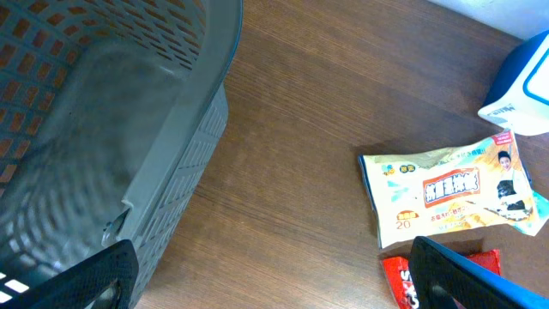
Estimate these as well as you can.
> Give me the in-plane correction for aiming the gripper at the grey perforated basket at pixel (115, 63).
Left by 0.234 m, up by 0.014 m.
> The gripper needs to line up with the yellow snack packet; what side-to-side move does that take?
Right by 0.246 m.
> if the hand moves 0.6 m straight ahead, does it still fall short of the yellow snack packet
Return a boolean.
False
